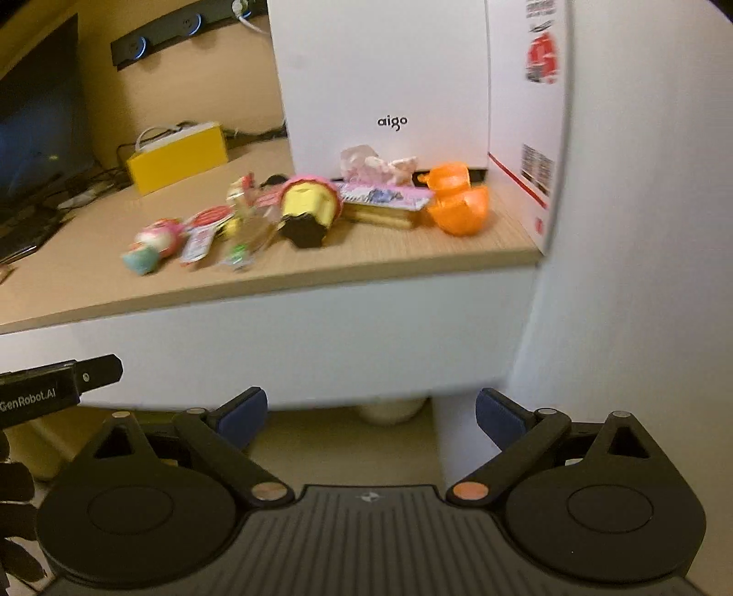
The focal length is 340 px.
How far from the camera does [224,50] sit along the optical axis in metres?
0.514

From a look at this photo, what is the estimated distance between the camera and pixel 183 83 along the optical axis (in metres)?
0.544

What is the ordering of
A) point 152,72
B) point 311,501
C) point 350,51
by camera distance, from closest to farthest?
point 311,501 < point 350,51 < point 152,72

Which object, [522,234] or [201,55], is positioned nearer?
[522,234]

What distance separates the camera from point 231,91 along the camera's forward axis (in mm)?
583

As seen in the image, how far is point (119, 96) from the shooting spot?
0.515 m

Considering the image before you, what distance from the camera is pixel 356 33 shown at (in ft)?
0.775

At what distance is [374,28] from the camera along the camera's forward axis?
233 mm

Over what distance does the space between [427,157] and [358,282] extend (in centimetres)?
16.4

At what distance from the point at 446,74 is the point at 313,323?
266mm

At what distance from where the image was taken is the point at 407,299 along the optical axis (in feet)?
0.902

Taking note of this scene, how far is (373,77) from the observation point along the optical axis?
0.880 ft

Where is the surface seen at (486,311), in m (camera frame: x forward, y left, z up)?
(0.282, -0.097, -0.006)

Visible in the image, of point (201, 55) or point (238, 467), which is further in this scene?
point (201, 55)

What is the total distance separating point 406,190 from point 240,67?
1.865 ft

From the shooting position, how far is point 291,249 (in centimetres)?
26.8

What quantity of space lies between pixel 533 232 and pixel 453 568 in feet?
0.875

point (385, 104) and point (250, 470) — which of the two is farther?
point (385, 104)

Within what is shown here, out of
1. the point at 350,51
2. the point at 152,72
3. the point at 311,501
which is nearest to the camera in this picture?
the point at 311,501

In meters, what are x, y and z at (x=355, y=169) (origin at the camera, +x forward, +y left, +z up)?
(0.313, 0.017, 0.131)

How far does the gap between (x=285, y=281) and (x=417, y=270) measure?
0.101 metres

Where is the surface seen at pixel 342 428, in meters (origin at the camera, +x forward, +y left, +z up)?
(1.039, 0.096, -0.393)

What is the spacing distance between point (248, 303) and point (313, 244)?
0.072 metres
